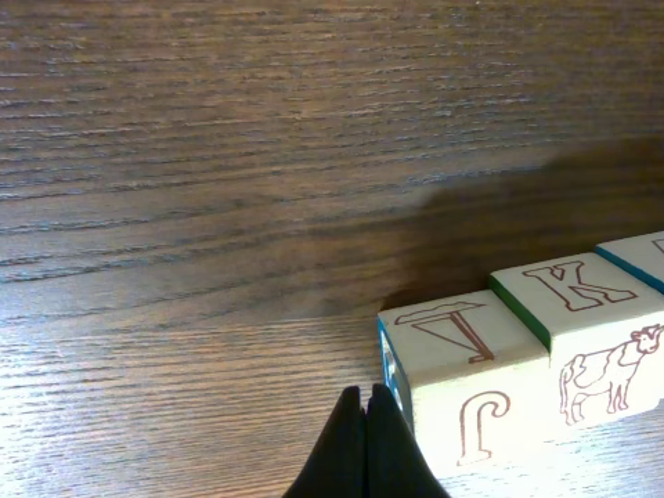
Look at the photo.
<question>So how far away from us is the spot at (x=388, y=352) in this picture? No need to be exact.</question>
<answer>Approximately 11 cm.</answer>
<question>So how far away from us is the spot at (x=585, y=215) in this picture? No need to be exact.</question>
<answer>Approximately 11 cm.</answer>
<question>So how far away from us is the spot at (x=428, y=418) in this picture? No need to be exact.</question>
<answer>Approximately 9 cm.</answer>
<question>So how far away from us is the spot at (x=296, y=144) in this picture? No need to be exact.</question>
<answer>Approximately 10 cm.</answer>
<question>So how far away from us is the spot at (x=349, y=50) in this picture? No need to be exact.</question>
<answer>Approximately 9 cm.</answer>
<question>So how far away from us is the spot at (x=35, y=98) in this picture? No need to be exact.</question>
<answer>Approximately 9 cm.</answer>
